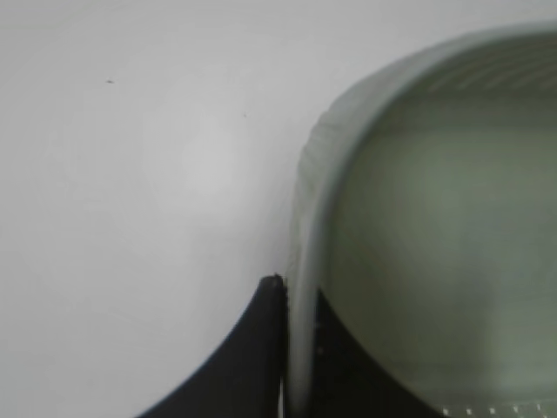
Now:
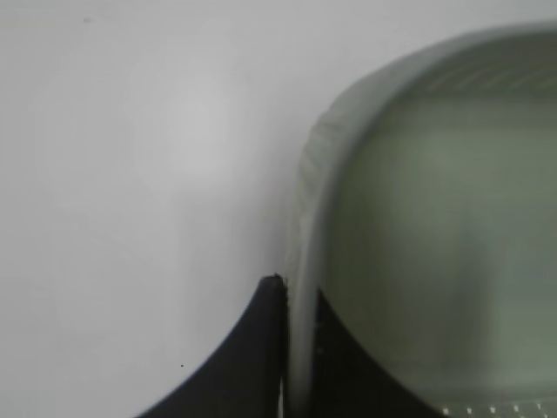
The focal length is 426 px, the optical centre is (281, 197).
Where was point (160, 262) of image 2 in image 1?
[180, 297]
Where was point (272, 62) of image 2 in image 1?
[275, 117]
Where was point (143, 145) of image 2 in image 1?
[164, 193]
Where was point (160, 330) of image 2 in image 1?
[180, 361]
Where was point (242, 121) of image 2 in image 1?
[250, 168]
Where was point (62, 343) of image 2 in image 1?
[91, 376]
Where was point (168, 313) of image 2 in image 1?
[187, 345]
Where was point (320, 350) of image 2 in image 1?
on the gripper
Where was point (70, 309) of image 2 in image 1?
[98, 344]
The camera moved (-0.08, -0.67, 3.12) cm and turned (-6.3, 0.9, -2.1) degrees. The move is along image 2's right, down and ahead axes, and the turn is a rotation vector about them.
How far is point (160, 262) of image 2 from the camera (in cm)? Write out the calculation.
Same point in image 1: (180, 297)
Lens distortion: small
With the camera's turn undone = (180, 297) rotated by (6.3, -0.9, 2.1) degrees = (172, 245)
Shift in y = 245 - 262 = -17 px
Pixels from centre = 245 - 197 = 48 px
Depth = (focal length * move down - pixels from centre * move ahead) / shift = (426 * (-0.67) - 48 * 3.12) / (-17) = (-285.42 - 149.76) / (-17) = -435.18 / (-17) = 25.6 cm
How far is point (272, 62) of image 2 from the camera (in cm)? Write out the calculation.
Same point in image 1: (275, 117)
Lens distortion: small
With the camera's turn undone = (275, 117) rotated by (6.3, -0.9, 2.1) degrees = (272, 67)
Shift in y = 67 - 62 = 5 px, too small to triangulate
Estimated depth ≈ 24.6 cm
